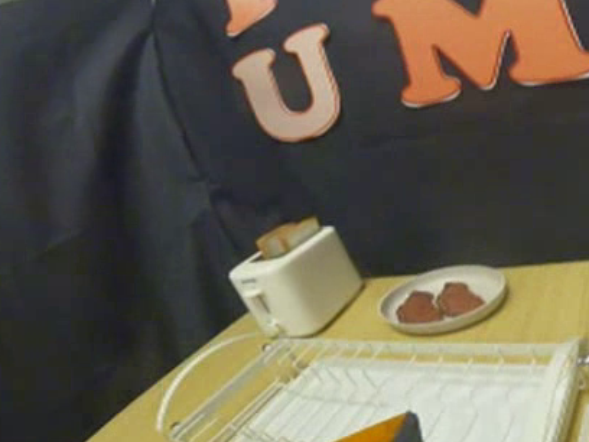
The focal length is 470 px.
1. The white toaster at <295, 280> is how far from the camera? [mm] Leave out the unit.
736
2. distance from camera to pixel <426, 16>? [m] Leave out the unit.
0.683
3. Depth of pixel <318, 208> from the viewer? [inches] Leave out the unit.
38.2
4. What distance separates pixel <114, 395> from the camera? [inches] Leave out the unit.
45.3
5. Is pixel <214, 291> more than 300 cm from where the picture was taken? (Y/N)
N
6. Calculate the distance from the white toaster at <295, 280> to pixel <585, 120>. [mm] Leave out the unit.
515
